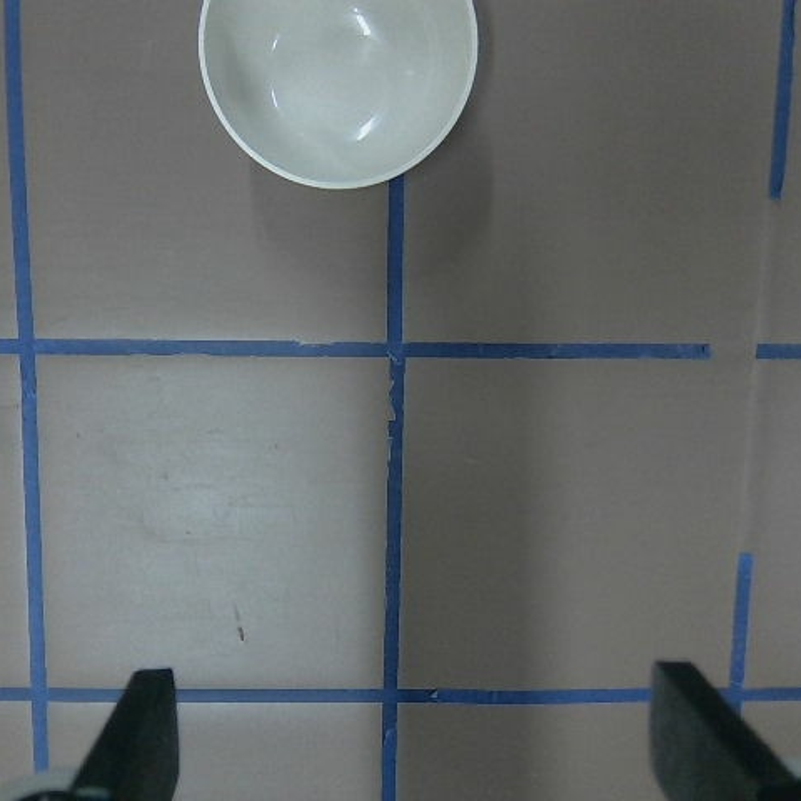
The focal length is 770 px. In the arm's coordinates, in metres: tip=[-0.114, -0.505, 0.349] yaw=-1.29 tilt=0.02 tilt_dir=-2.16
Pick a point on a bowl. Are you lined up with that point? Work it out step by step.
Bowl: at (337, 92)
Where the gripper would land: (361, 426)
Error right in the image ≈ -0.012 m
Error up in the image ≈ 0.214 m
Image right, in the arm's axes = (cos(yaw), sin(yaw)) = (cos(-1.29), sin(-1.29)) = (0.277, -0.961)
Image up, in the arm's axes = (-sin(yaw), cos(yaw)) = (0.961, 0.277)
Move = error right · image right + error up · image up = -0.012 · (0.277, -0.961) + 0.214 · (0.961, 0.277) = (0.202, 0.071) m
Target = tip + move = (-0.114, -0.505) + (0.202, 0.071) = (0.088, -0.434) m
Distance to move = √(0.202² + 0.071²) = 0.214 m
Lined up (within 0.02 m)? 0.214 ≥ 0.02, so no
